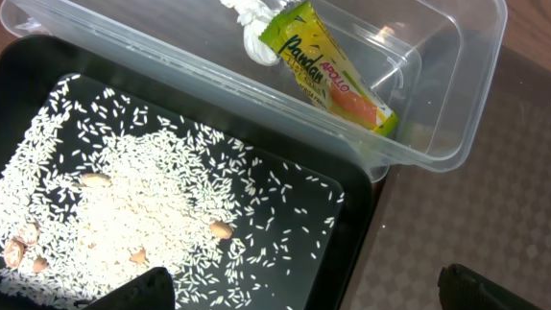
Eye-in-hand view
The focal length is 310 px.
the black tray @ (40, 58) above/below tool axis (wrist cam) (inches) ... up by 1.9
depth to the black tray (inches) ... 8.6
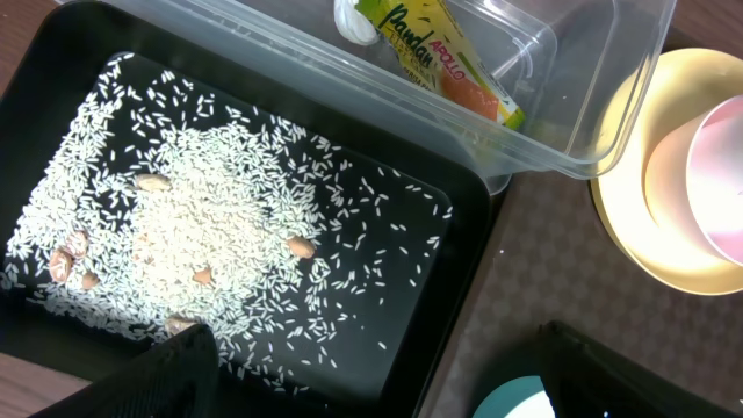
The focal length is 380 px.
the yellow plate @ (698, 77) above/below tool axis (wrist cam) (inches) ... up by 1.5
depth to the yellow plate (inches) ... 11.4
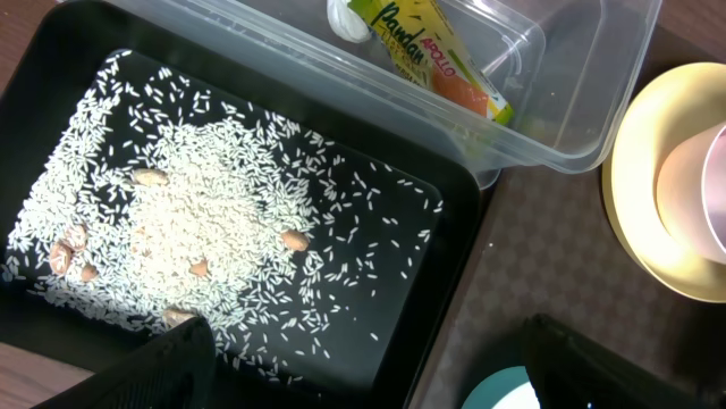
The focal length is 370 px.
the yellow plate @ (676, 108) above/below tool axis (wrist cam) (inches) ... up by 0.5
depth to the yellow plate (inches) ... 11.6
